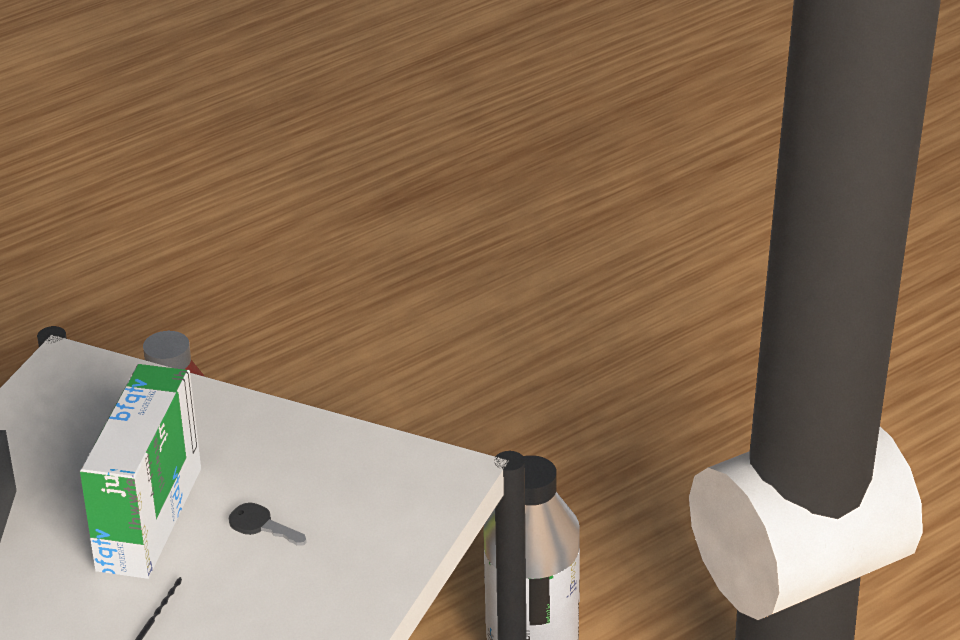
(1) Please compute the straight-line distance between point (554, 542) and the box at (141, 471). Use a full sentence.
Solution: A straight line from point (554, 542) to the box at (141, 471) would be 30 centimeters long.
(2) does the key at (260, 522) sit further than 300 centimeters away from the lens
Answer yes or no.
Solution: No
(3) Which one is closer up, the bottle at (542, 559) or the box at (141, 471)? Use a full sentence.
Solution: Between the box at (141, 471) and the bottle at (542, 559), the nearer to the camera turns out to be the box.
